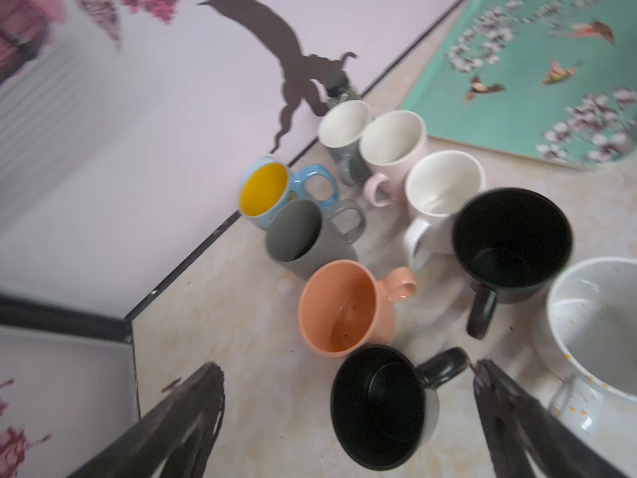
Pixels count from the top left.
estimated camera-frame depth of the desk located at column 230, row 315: 457 mm
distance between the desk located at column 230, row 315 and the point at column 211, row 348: 53 mm
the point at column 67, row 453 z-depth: 423 mm
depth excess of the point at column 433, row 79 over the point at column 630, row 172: 193 mm
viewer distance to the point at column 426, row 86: 457 mm
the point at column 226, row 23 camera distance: 413 mm
